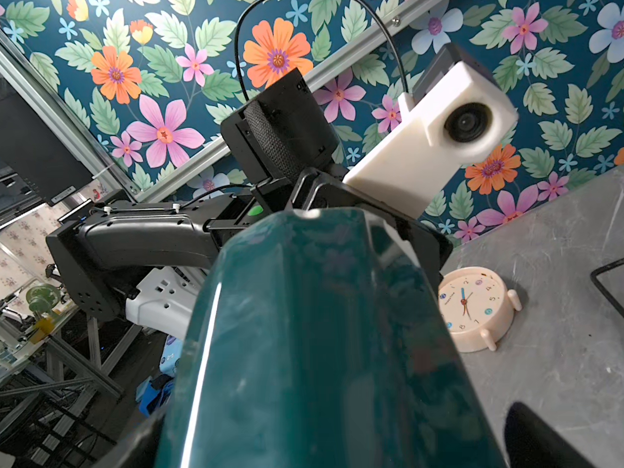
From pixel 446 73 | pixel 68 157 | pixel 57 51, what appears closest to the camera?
pixel 446 73

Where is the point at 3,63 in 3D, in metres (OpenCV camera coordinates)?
(-0.525, -0.275, 0.622)

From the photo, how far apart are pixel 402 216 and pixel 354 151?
1.606ft

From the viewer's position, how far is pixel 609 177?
0.520 meters

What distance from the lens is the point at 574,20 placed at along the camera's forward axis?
506 mm

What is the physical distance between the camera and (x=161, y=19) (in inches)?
23.08

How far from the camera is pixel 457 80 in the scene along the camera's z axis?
0.142m

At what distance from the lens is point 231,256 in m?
0.094

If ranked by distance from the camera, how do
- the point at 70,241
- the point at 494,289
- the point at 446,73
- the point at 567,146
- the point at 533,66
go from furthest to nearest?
the point at 567,146 → the point at 533,66 → the point at 494,289 → the point at 70,241 → the point at 446,73

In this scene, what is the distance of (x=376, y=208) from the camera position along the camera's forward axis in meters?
0.171

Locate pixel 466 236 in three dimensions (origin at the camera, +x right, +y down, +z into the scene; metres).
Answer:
(0.337, 0.005, 0.698)

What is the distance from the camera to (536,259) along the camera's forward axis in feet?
1.622

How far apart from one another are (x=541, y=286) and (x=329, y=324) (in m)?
0.511

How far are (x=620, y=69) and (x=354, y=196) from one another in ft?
2.191

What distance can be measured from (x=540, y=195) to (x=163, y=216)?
0.679 meters

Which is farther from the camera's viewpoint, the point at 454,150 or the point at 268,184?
the point at 268,184

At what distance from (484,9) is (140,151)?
0.670 meters

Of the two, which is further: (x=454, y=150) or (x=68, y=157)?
(x=68, y=157)

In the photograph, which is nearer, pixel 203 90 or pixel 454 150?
pixel 454 150

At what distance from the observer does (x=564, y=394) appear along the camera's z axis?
344mm

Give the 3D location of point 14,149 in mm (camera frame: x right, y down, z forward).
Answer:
(-639, -172, 785)

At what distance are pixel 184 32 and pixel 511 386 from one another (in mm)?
704

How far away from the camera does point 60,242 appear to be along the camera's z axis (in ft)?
1.217
